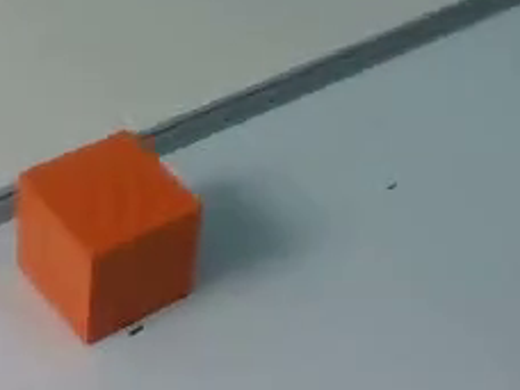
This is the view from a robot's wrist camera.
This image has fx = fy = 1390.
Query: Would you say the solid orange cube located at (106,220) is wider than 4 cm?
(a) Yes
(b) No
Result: a
